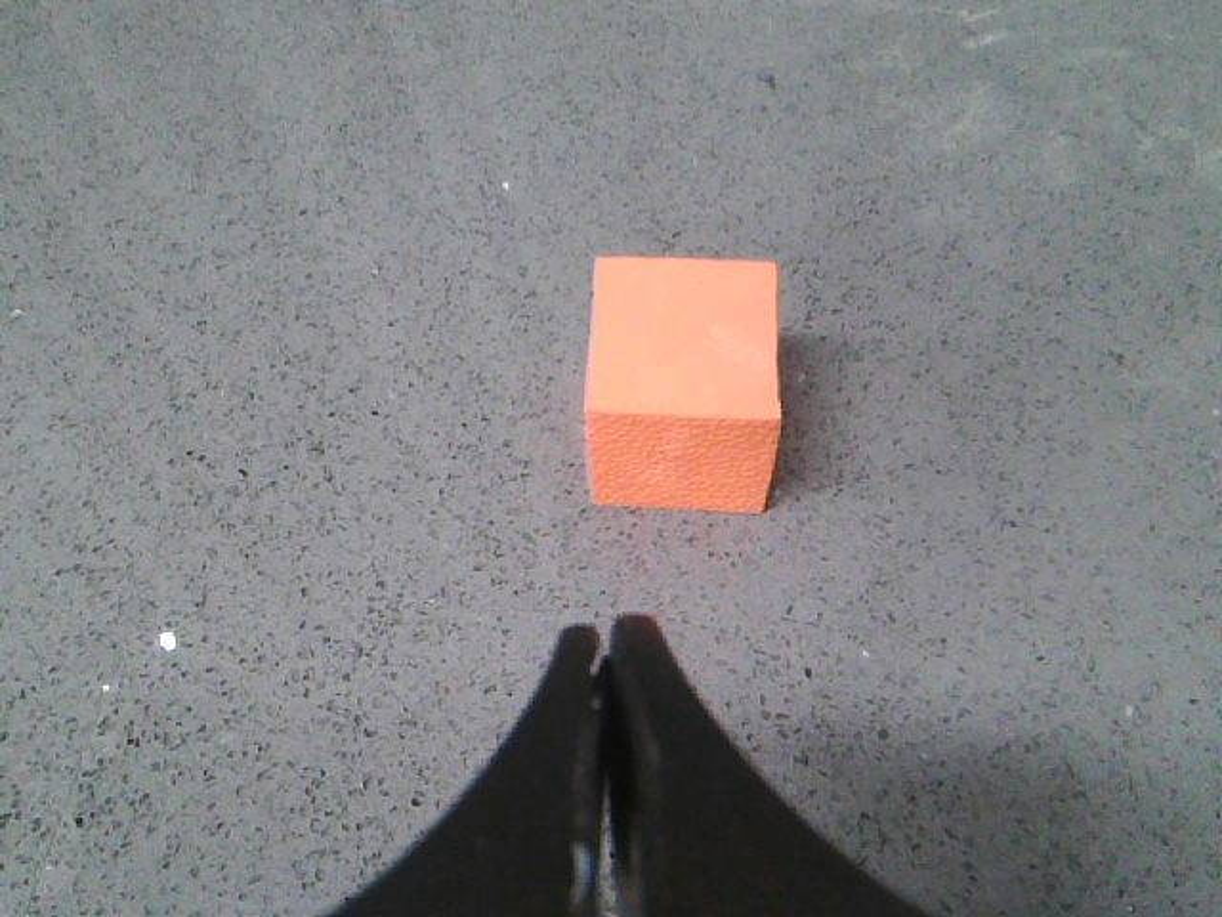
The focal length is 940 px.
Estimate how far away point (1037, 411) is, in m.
0.342
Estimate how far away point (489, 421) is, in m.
0.344
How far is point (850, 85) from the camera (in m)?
0.445
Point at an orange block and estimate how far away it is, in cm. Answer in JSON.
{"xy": [680, 373], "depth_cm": 28.0}
